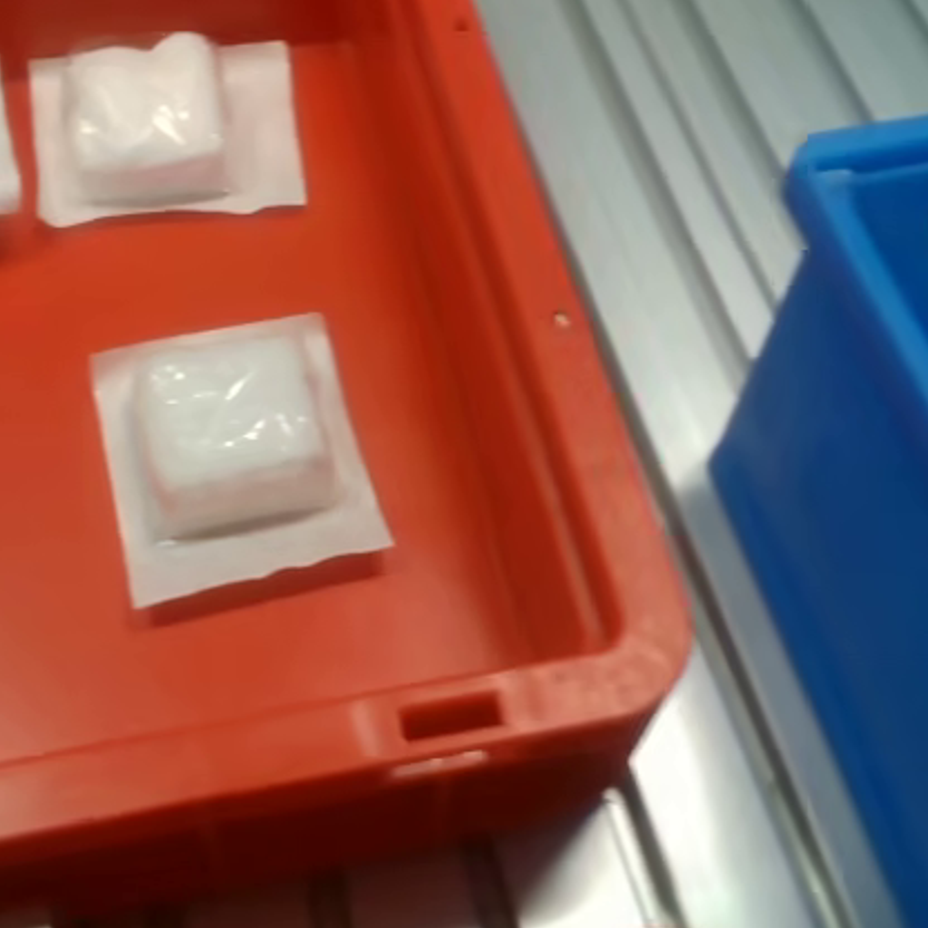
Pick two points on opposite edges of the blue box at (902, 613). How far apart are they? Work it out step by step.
Real span ≈ 18.8 cm
Endpoints: (902, 121), (902, 906)
Apparent span = 906 - 121 = 785 px
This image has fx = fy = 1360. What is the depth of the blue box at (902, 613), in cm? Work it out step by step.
Distance from the camera = focal length * real span / apparent span = 1360 * 18.8 / 785 = 32.6 cm
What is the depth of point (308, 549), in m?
0.377
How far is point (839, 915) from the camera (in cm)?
33.8
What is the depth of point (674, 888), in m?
0.340
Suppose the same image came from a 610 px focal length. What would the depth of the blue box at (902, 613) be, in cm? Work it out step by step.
Distance from the camera = focal length * real span / apparent span = 610 * 18.8 / 785 = 14.6 cm
